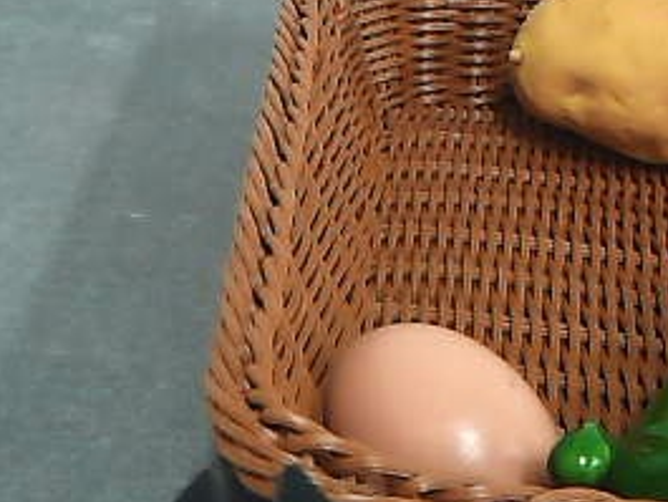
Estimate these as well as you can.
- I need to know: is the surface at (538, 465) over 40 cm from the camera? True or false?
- False
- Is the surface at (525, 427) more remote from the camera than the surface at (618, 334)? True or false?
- False
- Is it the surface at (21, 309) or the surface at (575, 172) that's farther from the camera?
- The surface at (575, 172)
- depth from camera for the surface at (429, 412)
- 24.2 cm
